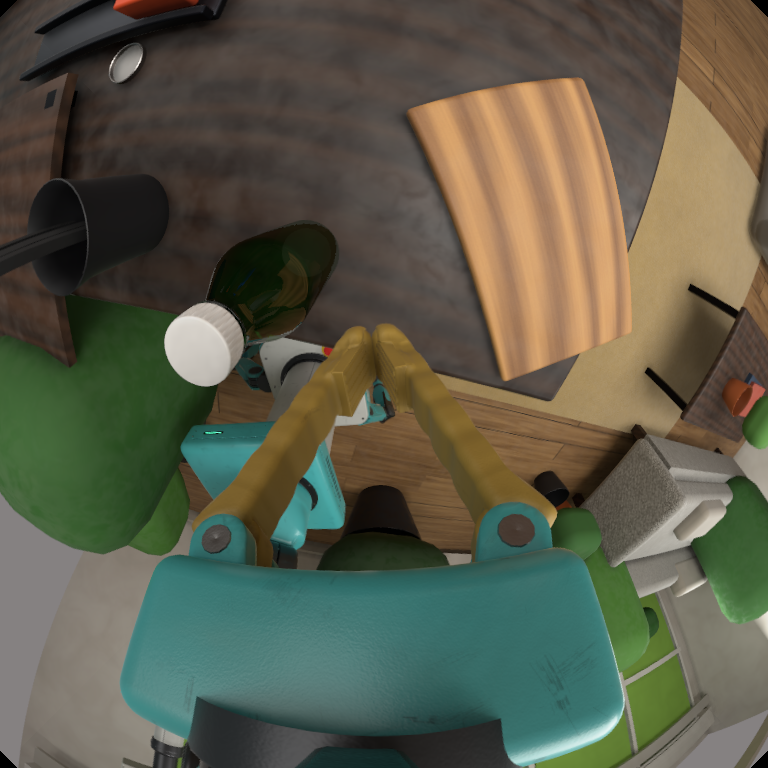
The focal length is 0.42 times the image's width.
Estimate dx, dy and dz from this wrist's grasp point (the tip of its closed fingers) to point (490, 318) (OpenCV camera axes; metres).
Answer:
(0.120, -0.052, 0.150)

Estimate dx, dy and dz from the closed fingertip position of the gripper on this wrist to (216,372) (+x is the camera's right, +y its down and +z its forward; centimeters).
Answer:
(-6.5, 1.4, -5.3)

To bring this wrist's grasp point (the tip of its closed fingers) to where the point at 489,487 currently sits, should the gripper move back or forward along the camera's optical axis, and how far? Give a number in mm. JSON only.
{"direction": "back", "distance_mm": 95}

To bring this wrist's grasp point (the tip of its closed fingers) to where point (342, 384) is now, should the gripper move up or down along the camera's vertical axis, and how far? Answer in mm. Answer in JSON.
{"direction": "down", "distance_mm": 19}

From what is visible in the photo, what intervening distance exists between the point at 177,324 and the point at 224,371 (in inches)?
1.12

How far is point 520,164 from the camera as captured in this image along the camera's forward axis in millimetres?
234

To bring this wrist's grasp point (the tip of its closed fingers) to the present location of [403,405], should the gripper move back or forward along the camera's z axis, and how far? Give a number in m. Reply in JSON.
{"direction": "back", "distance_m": 0.030}

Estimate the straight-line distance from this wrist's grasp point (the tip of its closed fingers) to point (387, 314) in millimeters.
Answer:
174

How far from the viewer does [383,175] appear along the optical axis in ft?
0.85

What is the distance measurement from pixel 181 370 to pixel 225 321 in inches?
1.23

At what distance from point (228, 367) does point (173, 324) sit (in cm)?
3.0

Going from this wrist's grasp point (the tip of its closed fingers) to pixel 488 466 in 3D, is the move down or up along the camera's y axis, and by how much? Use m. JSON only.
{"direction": "down", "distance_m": 0.042}

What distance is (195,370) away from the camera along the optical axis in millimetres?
122

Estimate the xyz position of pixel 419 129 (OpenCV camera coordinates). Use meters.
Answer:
(0.032, -0.228, 0.222)

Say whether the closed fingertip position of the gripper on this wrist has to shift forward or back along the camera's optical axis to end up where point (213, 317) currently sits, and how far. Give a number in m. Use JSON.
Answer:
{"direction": "back", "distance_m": 0.062}

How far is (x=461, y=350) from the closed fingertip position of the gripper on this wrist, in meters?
0.21

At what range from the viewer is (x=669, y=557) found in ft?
5.04

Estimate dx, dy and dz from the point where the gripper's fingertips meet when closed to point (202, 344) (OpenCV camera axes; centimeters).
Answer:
(-6.8, 0.2, -6.1)

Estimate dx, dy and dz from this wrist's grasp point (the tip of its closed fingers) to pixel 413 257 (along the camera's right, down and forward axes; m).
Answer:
(0.035, -0.109, 0.129)

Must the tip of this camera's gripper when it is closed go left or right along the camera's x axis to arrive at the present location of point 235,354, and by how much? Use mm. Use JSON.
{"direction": "left", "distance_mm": 58}
